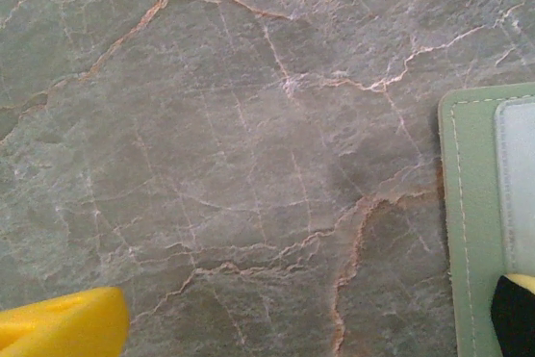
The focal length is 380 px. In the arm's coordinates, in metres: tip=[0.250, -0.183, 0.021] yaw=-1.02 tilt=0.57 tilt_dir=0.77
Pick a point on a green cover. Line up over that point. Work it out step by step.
Green cover: pixel (467, 110)
Where the gripper would land: (314, 285)
Gap right in the picture ≈ 0.043 m
Gap up in the picture ≈ 0.047 m
Picture right, in the arm's axes = (cos(yaw), sin(yaw)) = (cos(-1.02), sin(-1.02)) = (0.523, -0.852)
Picture up, in the arm's axes = (-sin(yaw), cos(yaw)) = (0.852, 0.523)
Move = gap right × picture right + gap up × picture up = 0.043 × (0.523, -0.852) + 0.047 × (0.852, 0.523) = (0.063, -0.012) m
Goal = tip + move = (0.250, -0.183) + (0.063, -0.012) = (0.313, -0.195) m
Distance to move = √(0.063² + (-0.012)²) = 0.064 m
Lined up already (within 0.02 m)? 0.064 ≥ 0.02, so no
